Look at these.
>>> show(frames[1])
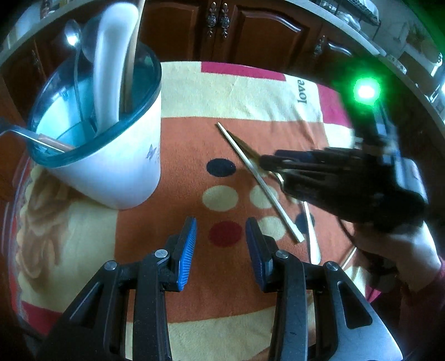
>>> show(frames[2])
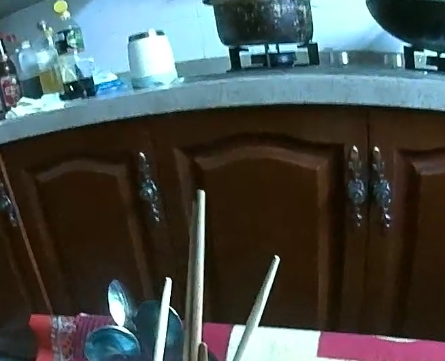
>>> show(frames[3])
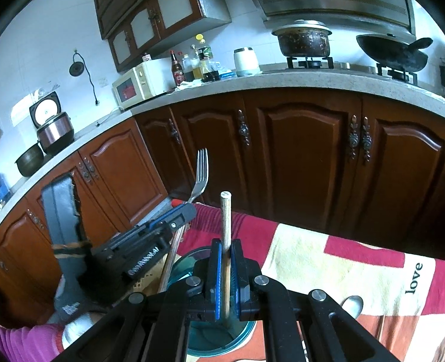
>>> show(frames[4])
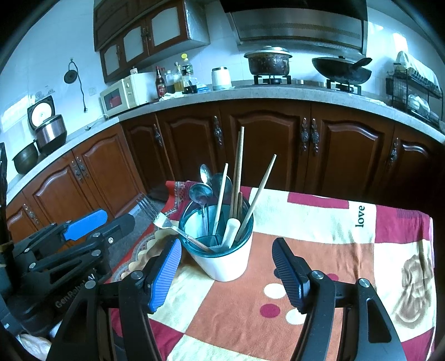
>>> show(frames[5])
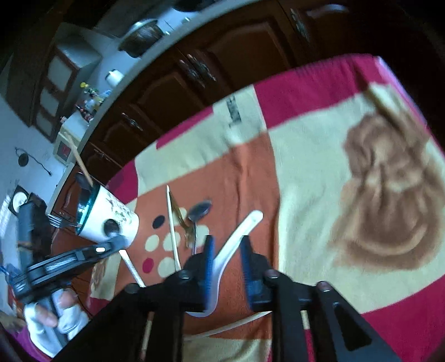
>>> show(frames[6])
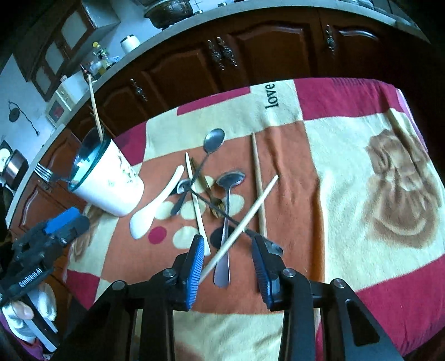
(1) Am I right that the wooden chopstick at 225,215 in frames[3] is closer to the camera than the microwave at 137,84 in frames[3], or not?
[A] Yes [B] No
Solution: A
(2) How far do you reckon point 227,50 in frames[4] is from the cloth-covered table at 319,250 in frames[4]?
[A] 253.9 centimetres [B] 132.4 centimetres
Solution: B
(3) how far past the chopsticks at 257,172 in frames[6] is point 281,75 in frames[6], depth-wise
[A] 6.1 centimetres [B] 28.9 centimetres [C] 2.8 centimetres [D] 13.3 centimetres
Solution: B
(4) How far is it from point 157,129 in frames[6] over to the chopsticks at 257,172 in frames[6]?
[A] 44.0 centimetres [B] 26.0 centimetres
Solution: B
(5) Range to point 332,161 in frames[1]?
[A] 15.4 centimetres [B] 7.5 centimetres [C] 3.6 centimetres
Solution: A
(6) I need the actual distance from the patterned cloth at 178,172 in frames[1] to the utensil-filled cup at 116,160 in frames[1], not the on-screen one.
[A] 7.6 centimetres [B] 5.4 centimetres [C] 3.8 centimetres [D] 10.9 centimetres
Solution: D
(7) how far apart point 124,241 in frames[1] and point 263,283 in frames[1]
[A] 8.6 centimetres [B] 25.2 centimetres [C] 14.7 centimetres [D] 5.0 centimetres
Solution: C
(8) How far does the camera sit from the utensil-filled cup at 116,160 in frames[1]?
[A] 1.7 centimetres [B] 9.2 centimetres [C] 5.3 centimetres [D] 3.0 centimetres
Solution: B
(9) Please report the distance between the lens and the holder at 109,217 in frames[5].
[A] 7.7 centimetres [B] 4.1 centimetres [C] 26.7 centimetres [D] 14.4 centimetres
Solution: C
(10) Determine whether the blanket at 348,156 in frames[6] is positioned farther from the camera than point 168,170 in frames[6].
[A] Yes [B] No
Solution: B
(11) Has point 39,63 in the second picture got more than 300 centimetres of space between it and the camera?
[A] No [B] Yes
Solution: A
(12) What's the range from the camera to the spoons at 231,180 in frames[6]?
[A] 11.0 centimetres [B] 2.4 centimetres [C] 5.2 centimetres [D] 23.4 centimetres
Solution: D
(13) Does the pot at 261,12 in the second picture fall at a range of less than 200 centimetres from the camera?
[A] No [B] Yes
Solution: B
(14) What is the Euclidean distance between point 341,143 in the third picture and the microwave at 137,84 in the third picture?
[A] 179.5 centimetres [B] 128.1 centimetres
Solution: B
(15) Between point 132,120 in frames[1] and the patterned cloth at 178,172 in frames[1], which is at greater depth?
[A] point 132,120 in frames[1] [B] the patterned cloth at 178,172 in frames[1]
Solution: B
